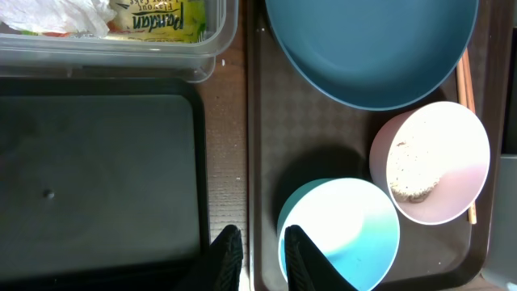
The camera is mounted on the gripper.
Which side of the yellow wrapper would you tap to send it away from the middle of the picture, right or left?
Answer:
Right
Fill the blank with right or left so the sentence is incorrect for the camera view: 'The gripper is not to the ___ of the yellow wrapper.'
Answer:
Right
